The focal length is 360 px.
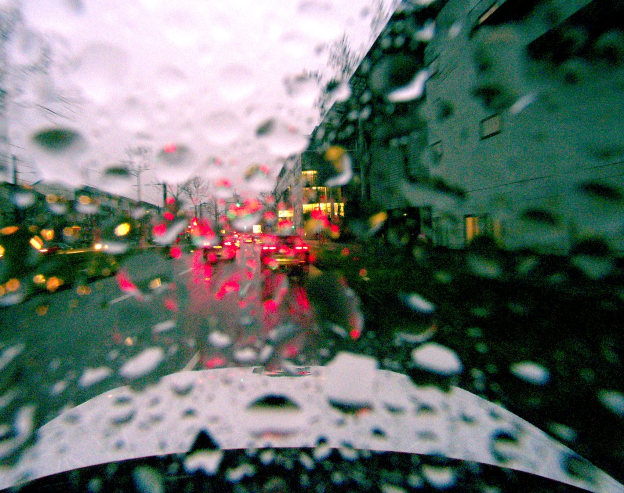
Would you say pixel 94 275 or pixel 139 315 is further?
pixel 94 275

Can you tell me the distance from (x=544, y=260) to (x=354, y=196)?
192 feet

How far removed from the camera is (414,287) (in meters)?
8.68

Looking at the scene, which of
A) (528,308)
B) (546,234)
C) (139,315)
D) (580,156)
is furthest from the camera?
(546,234)

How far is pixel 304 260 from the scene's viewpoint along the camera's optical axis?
497 inches

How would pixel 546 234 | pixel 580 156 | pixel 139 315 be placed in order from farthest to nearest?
pixel 546 234 > pixel 580 156 > pixel 139 315

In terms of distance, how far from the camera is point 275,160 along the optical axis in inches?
1788

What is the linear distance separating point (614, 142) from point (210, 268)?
61.7 feet

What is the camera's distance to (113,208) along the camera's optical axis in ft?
149

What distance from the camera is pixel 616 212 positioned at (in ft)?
46.8

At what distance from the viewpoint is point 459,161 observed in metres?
23.5

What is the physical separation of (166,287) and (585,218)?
1626 centimetres

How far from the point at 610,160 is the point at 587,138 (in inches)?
52.6

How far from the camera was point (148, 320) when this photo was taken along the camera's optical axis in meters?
6.42

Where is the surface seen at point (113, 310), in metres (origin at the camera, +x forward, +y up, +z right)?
(7.35, -1.35, -4.32)

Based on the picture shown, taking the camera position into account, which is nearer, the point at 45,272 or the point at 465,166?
the point at 45,272

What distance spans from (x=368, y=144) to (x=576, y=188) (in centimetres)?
1150

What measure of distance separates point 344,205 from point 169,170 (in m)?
47.3

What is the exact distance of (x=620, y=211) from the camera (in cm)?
1409

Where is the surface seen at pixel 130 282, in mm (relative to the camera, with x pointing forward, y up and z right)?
(11529, -1215, -6195)

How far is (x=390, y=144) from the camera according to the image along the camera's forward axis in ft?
29.6

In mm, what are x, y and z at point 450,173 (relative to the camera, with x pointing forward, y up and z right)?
(24497, 4814, 8970)

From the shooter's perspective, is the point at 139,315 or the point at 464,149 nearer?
the point at 139,315
